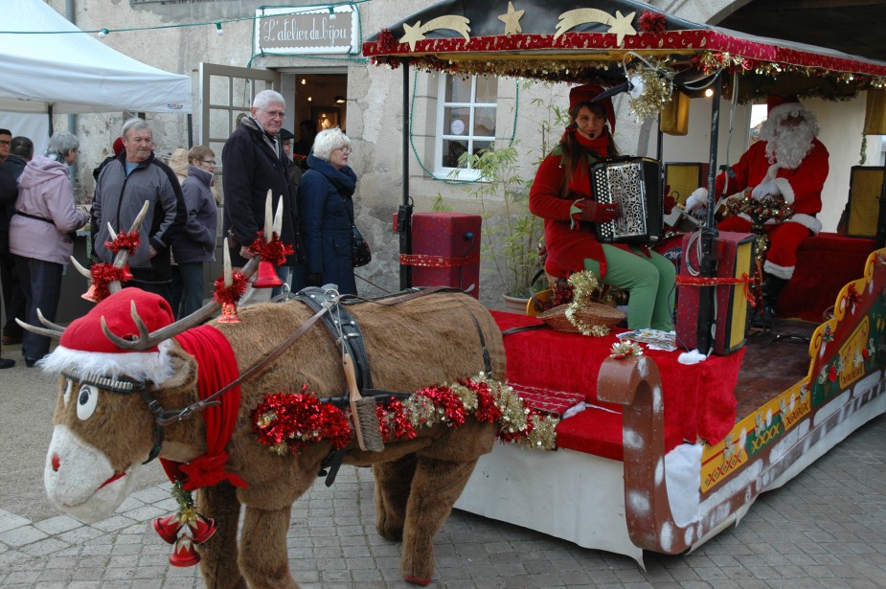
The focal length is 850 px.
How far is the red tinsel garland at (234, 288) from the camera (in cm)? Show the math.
Edges: (213, 286), (247, 286)
Real size: about 11.7 cm
Size in pixels = 247 - 213 = 34 px
Depth = focal length * real size / size in pixels = 850 * 11.7 / 34 = 292.5 cm
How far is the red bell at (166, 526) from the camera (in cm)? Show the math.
Edges: (170, 514), (170, 543)
Real size: about 10.6 cm
Size in pixels = 543 - 514 = 29 px
Depth = focal length * real size / size in pixels = 850 * 10.6 / 29 = 310.7 cm
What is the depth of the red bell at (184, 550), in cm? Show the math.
Edges: (184, 533), (184, 567)
Real size: about 12.1 cm
Size in pixels = 567 - 533 = 34 px
Depth = focal length * real size / size in pixels = 850 * 12.1 / 34 = 302.5 cm
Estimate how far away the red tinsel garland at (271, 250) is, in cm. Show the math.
Edges: (254, 238), (289, 260)
Real size: about 14.8 cm
Size in pixels = sqrt((289 - 254)^2 + (260 - 238)^2) = 41 px
Depth = focal length * real size / size in pixels = 850 * 14.8 / 41 = 306.8 cm
